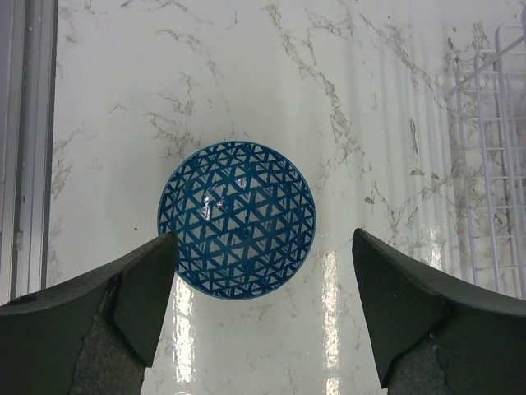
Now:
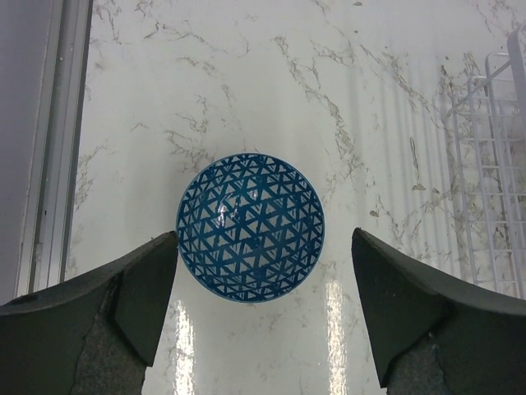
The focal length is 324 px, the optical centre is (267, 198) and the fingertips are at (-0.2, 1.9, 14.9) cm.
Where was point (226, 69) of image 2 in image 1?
[212, 43]
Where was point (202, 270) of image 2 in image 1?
[187, 266]
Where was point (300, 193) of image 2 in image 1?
[290, 183]
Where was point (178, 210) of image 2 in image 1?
[159, 204]
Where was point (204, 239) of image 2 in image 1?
[189, 230]
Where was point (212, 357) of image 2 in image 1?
[201, 348]
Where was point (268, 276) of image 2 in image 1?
[257, 268]
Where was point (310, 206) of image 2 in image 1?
[301, 198]
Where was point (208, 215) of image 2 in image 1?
[193, 205]
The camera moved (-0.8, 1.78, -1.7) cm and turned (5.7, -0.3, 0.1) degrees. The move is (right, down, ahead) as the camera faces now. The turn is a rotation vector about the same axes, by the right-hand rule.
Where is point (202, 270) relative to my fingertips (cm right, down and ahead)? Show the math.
Same point in image 1: (187, 266)
Lens distortion: small
Corrected for the turn = (187, 266) rotated by (-5.7, 0.3, -0.1) degrees = (187, 301)
Parallax in y = 301 - 270 = 31 px
Pixels from centre = 301 - 198 = 103 px
Depth = (focal length * move down - pixels from centre * move ahead) / parallax = (324 * 1.78 - 103 * (-1.7)) / 31 = (576.72 - (-175.1)) / 31 = 751.82 / 31 = 24.3 cm
Right of the camera = (x - centre x) * depth / focal length = (202 - 267) * 24.3 / 324 = -4.9 cm
Down from the camera = (y - centre y) * depth / focal length = (270 - 198) * 24.3 / 324 = 5.4 cm
From the fingertips = (right, down, depth) - fingertips = (-4.9, 5.4, 24.3) - (-0.2, 1.9, 14.9) = (-4.7, 3.5, 9.4) cm
If I closed now, would that point be between the fingertips? no
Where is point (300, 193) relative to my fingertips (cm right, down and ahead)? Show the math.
Same point in image 1: (290, 183)
Lens distortion: small
Corrected for the turn = (290, 183) rotated by (-5.7, 0.3, -0.1) degrees = (292, 215)
Parallax in y = 215 - 193 = 22 px
Pixels from centre = 215 - 198 = 17 px
Depth = (focal length * move down - pixels from centre * move ahead) / parallax = (324 * 1.78 - 17 * (-1.7)) / 22 = (576.72 - (-28.9)) / 22 = 605.62 / 22 = 27.5 cm
Right of the camera = (x - centre x) * depth / focal length = (300 - 267) * 27.5 / 324 = 2.8 cm
Down from the camera = (y - centre y) * depth / focal length = (193 - 198) * 27.5 / 324 = -0.4 cm
From the fingertips = (right, down, depth) - fingertips = (2.8, -0.4, 27.5) - (-0.2, 1.9, 14.9) = (3.0, -2.3, 12.6) cm
If I closed now, would that point be between the fingertips? no
